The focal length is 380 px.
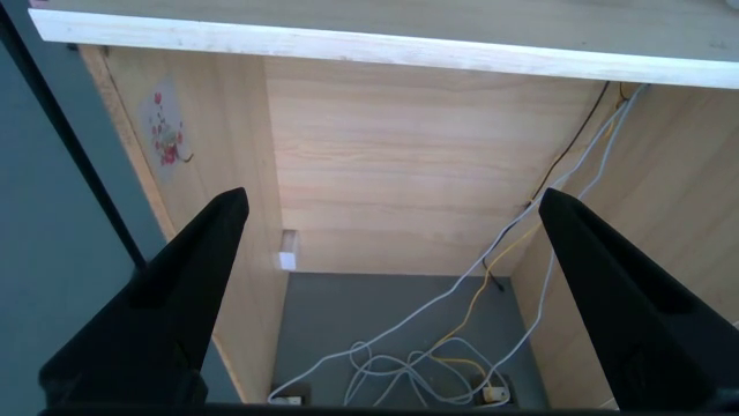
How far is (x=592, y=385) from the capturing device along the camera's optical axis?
37.36 inches

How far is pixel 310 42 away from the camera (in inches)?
8.73

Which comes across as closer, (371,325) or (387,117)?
(387,117)

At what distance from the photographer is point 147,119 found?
313 millimetres

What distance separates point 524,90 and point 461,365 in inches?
30.46

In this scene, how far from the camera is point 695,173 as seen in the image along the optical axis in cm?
70.3

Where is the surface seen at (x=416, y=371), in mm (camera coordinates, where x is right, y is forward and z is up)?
(116, 1127, -452)

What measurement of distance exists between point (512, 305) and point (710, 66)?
3.756 feet

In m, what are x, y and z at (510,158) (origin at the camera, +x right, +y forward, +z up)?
(0.342, 0.993, 0.141)

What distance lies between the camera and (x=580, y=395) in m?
0.99

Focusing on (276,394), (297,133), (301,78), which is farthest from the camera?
(276,394)

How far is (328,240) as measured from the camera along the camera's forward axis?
3.876 feet

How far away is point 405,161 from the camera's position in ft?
3.22

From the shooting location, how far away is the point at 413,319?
1.23 m

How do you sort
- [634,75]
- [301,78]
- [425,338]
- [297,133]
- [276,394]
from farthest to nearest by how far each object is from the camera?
[425,338] > [276,394] > [297,133] > [301,78] > [634,75]

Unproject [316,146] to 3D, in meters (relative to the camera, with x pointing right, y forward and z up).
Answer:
(-0.140, 0.930, 0.163)

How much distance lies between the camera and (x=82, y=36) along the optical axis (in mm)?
223

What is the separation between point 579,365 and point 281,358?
2.604 feet

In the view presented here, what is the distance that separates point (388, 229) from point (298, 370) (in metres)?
0.47

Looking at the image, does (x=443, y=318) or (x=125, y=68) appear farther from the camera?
(x=443, y=318)

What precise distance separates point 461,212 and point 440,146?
249 mm

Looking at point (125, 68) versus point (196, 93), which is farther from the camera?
point (196, 93)

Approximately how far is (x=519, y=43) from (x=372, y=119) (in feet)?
2.22
